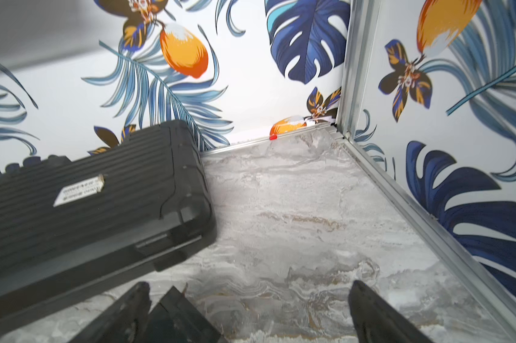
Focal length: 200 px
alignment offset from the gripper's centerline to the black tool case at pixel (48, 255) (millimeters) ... 232 left / 90 down
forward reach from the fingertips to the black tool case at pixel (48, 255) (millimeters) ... 106
